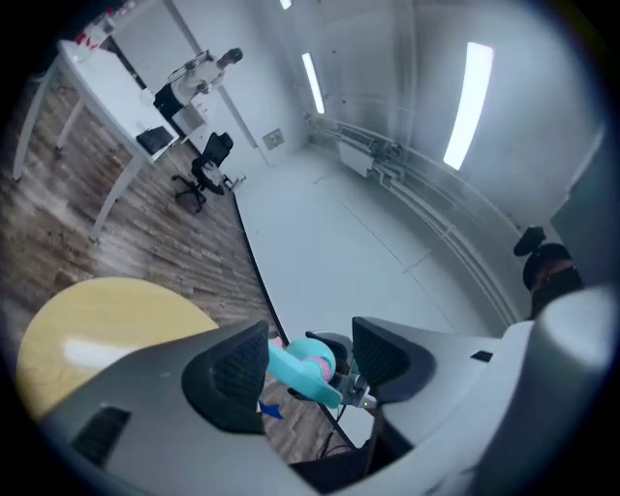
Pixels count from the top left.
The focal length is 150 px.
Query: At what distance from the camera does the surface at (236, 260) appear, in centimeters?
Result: Close to 297.4 cm.
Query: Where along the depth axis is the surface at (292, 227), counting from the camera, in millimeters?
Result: Roughly 3708 mm.
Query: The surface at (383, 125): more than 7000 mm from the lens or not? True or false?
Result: false
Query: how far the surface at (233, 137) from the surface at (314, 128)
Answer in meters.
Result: approx 2.885 m
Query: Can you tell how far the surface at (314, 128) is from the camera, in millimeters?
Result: Estimated at 4595 mm.
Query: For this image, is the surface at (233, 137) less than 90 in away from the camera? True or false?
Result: false
